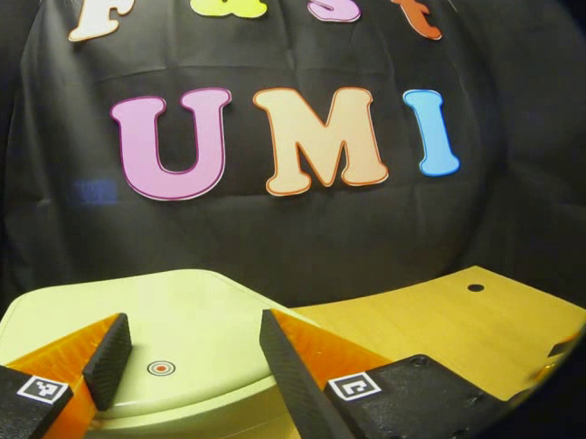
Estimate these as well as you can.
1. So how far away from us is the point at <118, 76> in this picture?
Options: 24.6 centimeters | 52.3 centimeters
52.3 centimeters
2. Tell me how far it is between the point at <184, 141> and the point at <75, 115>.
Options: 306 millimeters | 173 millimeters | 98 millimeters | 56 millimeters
306 millimeters
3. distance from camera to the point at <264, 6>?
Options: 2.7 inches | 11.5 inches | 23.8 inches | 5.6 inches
23.8 inches
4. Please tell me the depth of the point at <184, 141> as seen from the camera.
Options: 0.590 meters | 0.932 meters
0.590 meters
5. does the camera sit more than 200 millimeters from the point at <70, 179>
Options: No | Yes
Yes
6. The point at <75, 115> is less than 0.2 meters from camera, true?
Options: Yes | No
No
